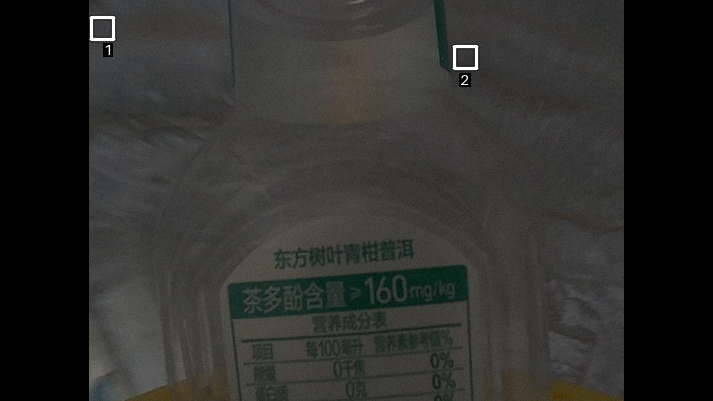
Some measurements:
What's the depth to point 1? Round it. 25 centimeters
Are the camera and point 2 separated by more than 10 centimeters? yes
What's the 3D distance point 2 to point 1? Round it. 19 centimeters
